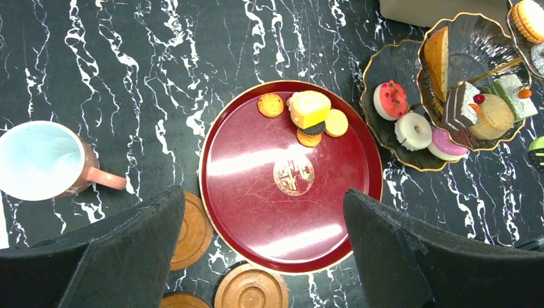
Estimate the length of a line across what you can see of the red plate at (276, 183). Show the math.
Physical size ≈ 29.9 cm
Edge pixels: (243, 256), (334, 94)
Size in the image = √((334 - 243)² + (256 - 94)²) = 186 px
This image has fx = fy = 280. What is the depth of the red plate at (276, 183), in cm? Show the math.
Distance = focal length · physical size / size in the image = 280 · 29.9 / 186 = 45.0 cm
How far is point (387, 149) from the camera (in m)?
0.512
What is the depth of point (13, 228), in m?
0.347
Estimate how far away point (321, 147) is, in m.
0.472
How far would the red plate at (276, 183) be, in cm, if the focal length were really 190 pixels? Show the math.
Distance = focal length · physical size / size in the image = 190 · 29.9 / 186 = 30.5 cm
